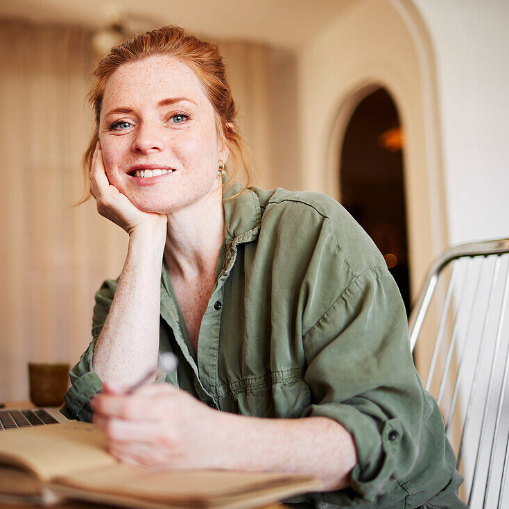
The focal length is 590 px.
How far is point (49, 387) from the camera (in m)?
1.439
